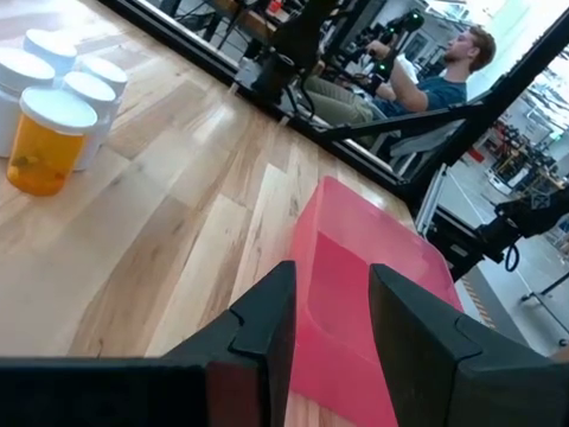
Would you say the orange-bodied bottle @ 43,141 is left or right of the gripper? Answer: That's left.
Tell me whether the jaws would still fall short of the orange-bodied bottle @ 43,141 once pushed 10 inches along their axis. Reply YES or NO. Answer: NO
